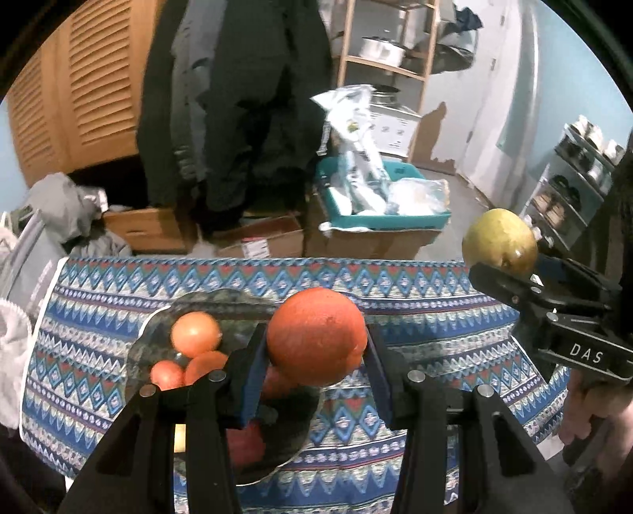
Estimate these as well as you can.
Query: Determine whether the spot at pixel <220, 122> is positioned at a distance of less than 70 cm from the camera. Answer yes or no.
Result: yes
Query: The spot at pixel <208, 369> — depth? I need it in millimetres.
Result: 230 mm
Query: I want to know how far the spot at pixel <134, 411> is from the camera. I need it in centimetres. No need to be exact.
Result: 5 cm
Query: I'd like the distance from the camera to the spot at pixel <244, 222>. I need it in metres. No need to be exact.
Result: 0.85 m
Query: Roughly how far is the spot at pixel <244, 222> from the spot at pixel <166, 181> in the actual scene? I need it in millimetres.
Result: 369 mm
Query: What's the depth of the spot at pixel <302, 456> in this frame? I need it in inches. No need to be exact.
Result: 9 in
